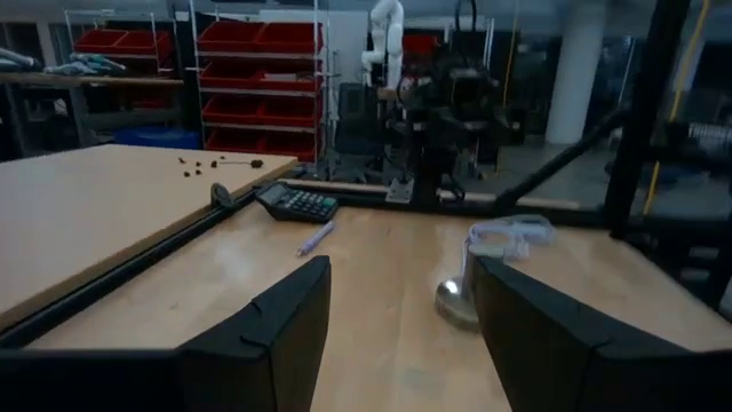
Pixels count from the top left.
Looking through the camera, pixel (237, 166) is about 105.3 centimeters away.
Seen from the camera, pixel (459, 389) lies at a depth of 31.6 centimeters.
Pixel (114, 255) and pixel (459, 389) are 46.3 centimeters apart.
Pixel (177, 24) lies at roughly 348.5 centimeters from the camera.
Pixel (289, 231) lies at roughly 63.3 centimeters from the camera.
